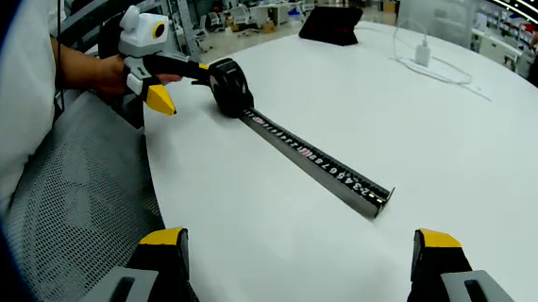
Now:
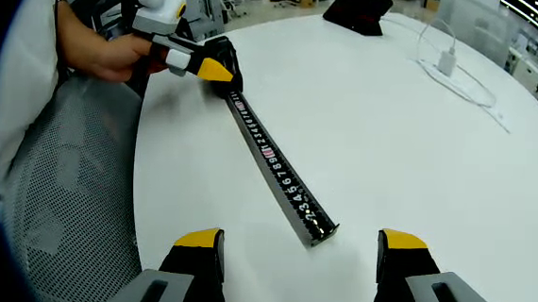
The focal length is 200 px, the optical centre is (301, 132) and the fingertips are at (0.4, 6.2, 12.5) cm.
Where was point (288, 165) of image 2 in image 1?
[328, 158]
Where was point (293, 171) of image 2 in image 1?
[335, 161]
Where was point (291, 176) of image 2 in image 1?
[335, 166]
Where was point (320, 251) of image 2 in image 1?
[382, 220]
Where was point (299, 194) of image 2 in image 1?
[349, 178]
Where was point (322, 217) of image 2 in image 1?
[376, 189]
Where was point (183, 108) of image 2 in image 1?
[195, 132]
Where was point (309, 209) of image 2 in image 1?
[362, 187]
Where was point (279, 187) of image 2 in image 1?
[330, 176]
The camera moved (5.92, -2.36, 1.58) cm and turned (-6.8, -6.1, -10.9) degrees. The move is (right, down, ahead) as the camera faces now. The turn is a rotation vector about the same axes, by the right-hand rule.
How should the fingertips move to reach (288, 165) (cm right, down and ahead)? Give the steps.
Same point in image 1: (328, 158)
Lens distortion: small
With the camera's turn undone = (328, 158) rotated by (6.8, 6.1, 10.9) degrees = (346, 141)
Parallax in x = 346 - 288 = 58 px
Pixels from centre = 346 - 301 = 45 px
Depth = (focal length * move right - pixels from centre * move ahead) / parallax = (200 * 5.92 - 45 * 1.58) / 58 = (1184 - 71.1) / 58 = 1112.9 / 58 = 19.2 cm
Right of the camera = (x - centre x) * depth / focal length = (288 - 301) * 19.2 / 200 = -1.2 cm
Down from the camera = (y - centre y) * depth / focal length = (165 - 132) * 19.2 / 200 = 3.2 cm
From the fingertips = (right, down, depth) - fingertips = (-1.2, 3.2, 19.2) - (0.4, 6.2, 12.5) = (-1.6, -3.0, 6.7) cm
Between the fingers? no
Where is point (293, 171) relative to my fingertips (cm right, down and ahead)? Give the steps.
Same point in image 1: (335, 161)
Lens distortion: small
With the camera's turn undone = (335, 161) rotated by (6.8, 6.1, 10.9) degrees = (353, 146)
Parallax in x = 353 - 293 = 60 px
Pixels from centre = 353 - 301 = 52 px
Depth = (focal length * move right - pixels from centre * move ahead) / parallax = (200 * 5.92 - 52 * 1.58) / 60 = (1184 - 82.16) / 60 = 1101.84 / 60 = 18.4 cm
Right of the camera = (x - centre x) * depth / focal length = (293 - 301) * 18.4 / 200 = -0.7 cm
Down from the camera = (y - centre y) * depth / focal length = (171 - 132) * 18.4 / 200 = 3.6 cm
From the fingertips = (right, down, depth) - fingertips = (-0.7, 3.6, 18.4) - (0.4, 6.2, 12.5) = (-1.1, -2.6, 5.9) cm
Between the fingers? no
